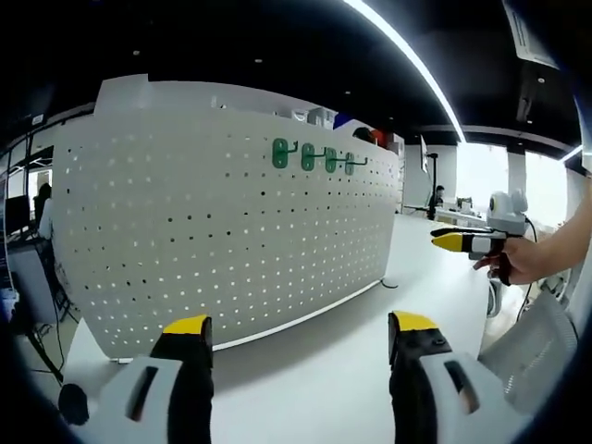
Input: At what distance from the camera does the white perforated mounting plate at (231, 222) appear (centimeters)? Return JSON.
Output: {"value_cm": 25.3}
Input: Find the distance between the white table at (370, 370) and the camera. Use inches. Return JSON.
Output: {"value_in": 9.4}
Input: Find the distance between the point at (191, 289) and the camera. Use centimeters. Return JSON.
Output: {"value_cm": 23.4}
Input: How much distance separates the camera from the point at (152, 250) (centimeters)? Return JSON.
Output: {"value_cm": 19.5}
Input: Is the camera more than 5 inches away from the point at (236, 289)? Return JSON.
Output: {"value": true}
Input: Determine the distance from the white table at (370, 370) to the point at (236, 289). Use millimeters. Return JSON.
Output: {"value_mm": 255}
